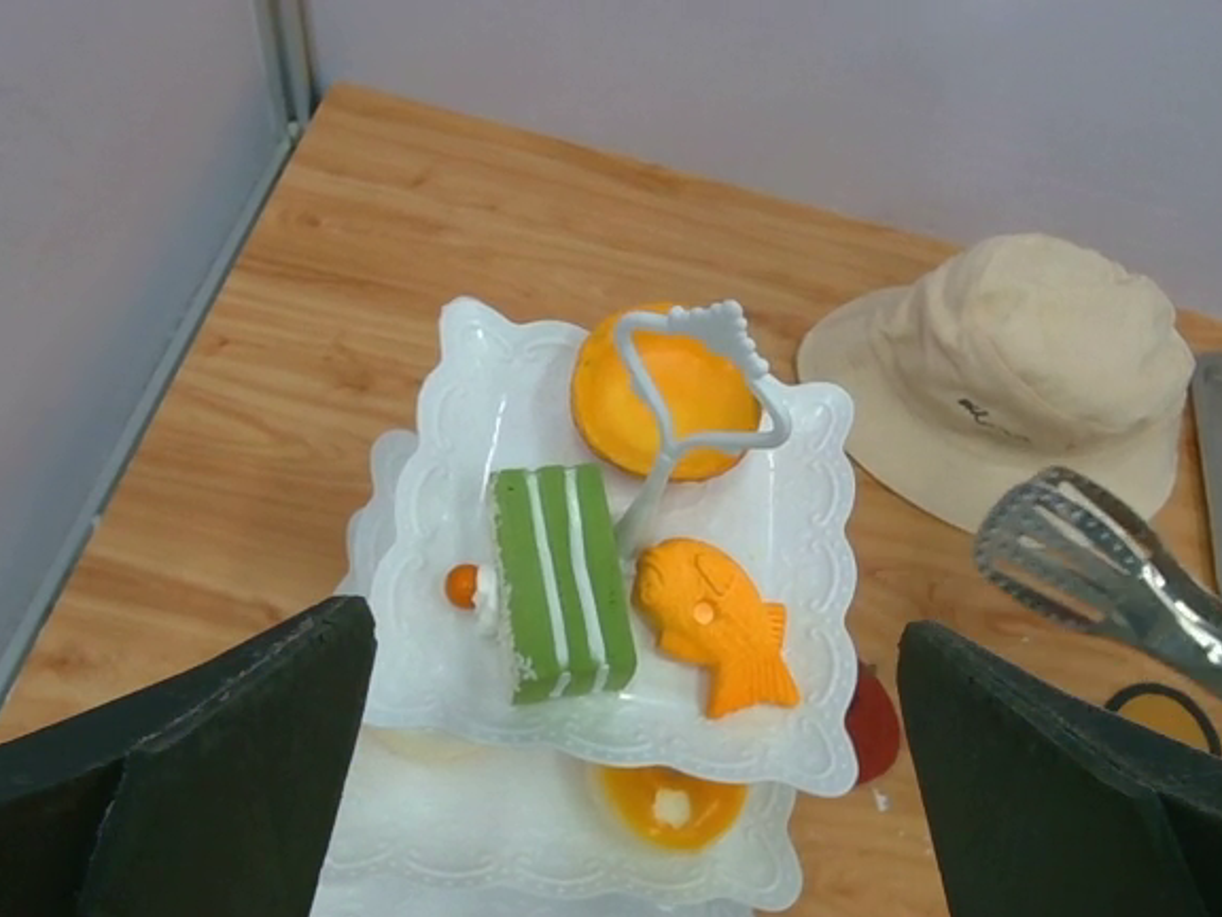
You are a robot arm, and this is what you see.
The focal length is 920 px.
What's the minimum gripper opening that fits around the cake slice (centimetres)? Roughly is fine.

3

Which is nearer in depth, the tabletop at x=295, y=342 or the cake slice?

cake slice

In three-dimensional space, how far apart are the hat at x=1019, y=372 and the fish pastry at x=716, y=620 (centimetres)? Roughly is fine.

39

how far is it the stand at x=805, y=489 to the round pastry at x=705, y=391
Report lengths in centimetres. Roughly is fine.

5

Which is nearest the camera out of the hat and the fish pastry at x=716, y=620?

fish pastry

Could you tell me how long the cake slice is in the real world (centimetres)? Roughly is fine.

7

